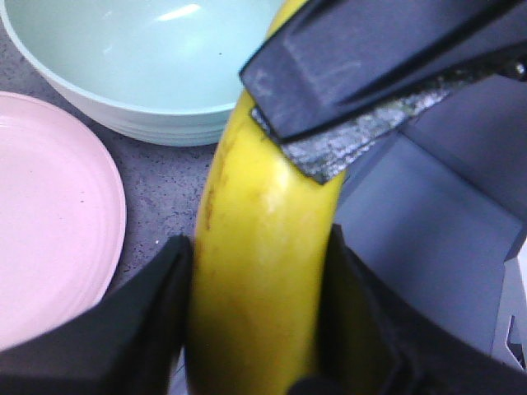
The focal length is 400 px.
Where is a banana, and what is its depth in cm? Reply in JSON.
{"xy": [266, 216], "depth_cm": 10.1}
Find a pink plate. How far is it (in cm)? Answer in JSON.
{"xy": [62, 211], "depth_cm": 26.6}
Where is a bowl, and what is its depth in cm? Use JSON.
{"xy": [149, 67], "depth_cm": 31.9}
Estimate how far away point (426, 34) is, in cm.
8.4
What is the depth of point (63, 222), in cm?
26.3
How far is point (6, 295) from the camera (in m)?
0.241
